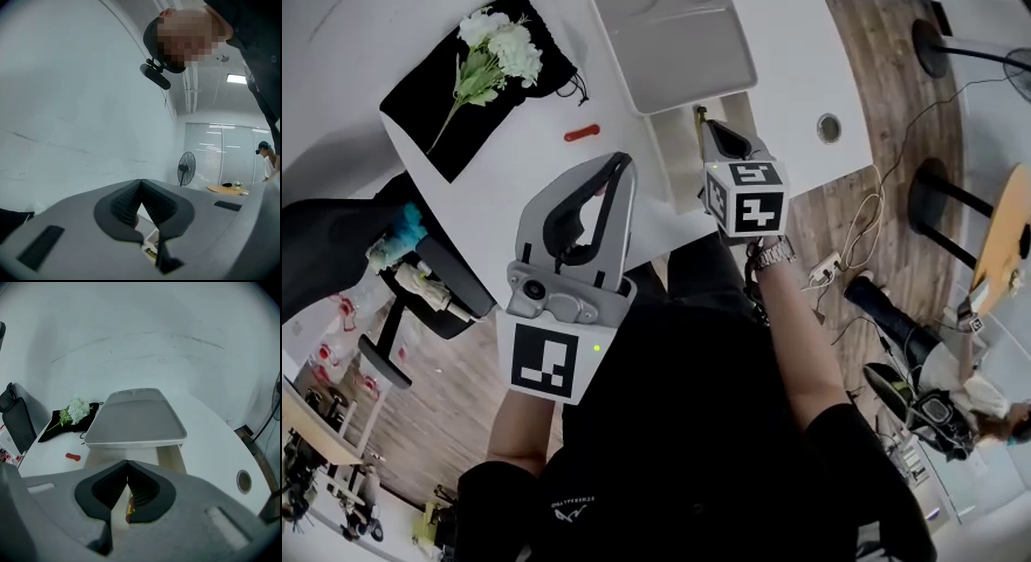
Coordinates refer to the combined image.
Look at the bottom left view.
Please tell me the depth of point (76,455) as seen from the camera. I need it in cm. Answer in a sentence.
Measured from the camera, point (76,455) is 20.3 cm away.
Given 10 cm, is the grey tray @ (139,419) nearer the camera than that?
no
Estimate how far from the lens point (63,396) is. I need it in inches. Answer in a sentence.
Point (63,396) sits 13.8 in from the camera.
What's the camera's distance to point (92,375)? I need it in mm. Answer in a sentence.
Relative to the camera, point (92,375) sits at a depth of 324 mm.
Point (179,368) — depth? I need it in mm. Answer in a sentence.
Looking through the camera, point (179,368) is about 365 mm away.
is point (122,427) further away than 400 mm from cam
no
